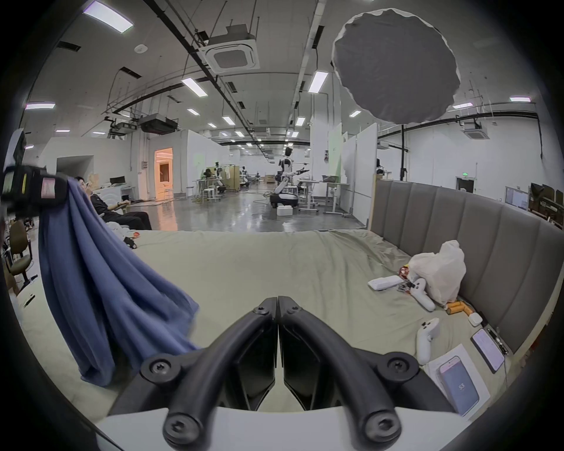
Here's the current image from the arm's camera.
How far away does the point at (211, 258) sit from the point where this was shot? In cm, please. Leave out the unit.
67.1

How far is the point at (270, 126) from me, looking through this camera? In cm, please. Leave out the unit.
723.8

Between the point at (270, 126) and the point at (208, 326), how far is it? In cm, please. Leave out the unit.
860.6

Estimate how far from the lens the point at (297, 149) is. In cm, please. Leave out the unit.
672.5

